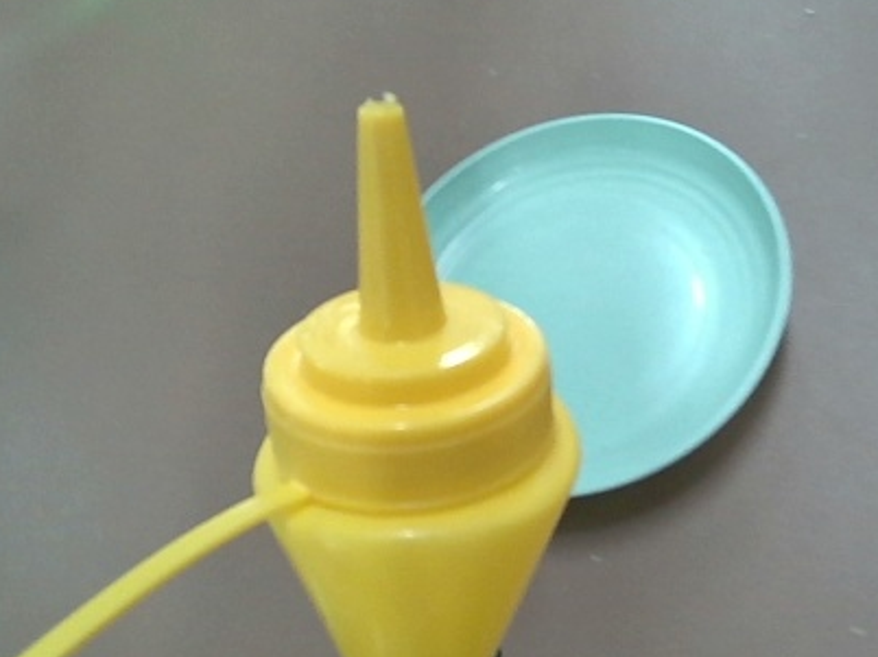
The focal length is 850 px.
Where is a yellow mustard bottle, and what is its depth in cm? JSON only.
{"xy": [424, 435], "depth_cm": 9.6}
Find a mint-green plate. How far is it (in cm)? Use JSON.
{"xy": [623, 228], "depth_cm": 40.9}
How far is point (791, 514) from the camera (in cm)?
33.3
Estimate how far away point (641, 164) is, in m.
0.414
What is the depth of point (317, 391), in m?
0.100
